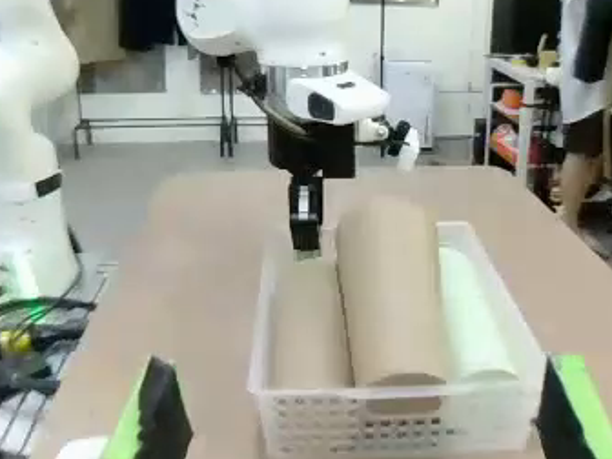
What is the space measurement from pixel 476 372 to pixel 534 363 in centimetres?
4.6

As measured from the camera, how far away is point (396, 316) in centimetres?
45.6

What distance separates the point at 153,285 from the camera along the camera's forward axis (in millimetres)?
731

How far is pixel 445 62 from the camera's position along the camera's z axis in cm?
408.0

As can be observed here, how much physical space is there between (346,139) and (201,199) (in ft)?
1.396

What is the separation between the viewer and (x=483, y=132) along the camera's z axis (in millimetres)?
3541

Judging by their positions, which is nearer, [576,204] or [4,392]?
[4,392]

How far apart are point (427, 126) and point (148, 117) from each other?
174.1 centimetres

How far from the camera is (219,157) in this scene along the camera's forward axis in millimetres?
3887

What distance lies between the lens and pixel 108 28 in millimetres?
3704

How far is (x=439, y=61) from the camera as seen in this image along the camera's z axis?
4075mm

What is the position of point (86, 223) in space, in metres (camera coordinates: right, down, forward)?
(-1.001, -0.017, 2.918)

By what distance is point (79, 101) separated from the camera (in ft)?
13.085

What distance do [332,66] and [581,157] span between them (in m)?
2.015

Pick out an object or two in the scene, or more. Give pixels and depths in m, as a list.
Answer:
- basket (388,412): 0.440 m

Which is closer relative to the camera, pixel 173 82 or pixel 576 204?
pixel 576 204

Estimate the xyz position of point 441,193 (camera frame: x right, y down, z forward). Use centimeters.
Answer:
(20.6, -5.3, 99.6)

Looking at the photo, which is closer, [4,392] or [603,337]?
[603,337]
